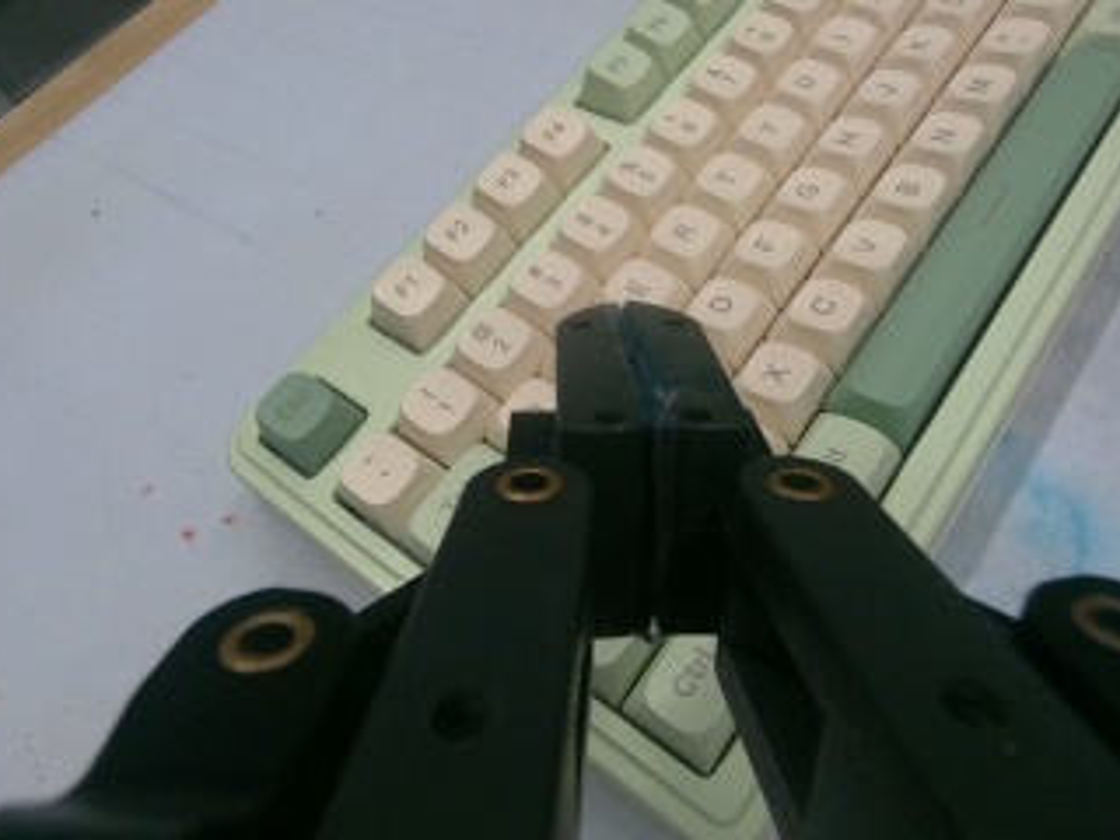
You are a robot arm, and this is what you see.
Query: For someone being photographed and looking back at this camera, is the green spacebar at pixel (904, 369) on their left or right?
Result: Left
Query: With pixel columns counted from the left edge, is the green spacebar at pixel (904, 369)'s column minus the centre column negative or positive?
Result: Positive
